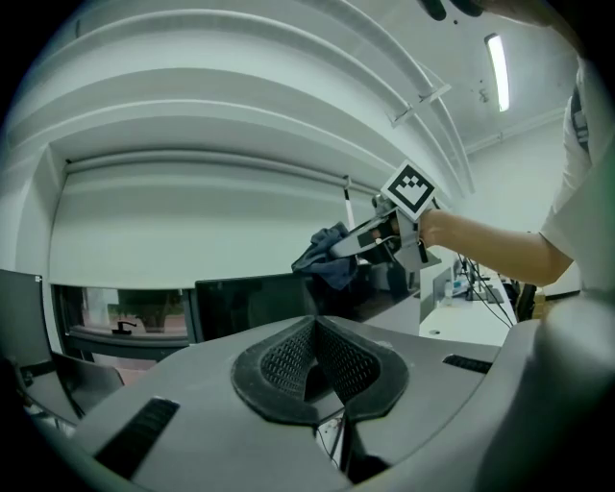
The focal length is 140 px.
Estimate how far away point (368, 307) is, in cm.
29.2
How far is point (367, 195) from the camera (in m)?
1.077
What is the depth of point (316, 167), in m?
0.815
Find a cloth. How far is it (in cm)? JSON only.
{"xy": [336, 272], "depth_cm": 23.5}
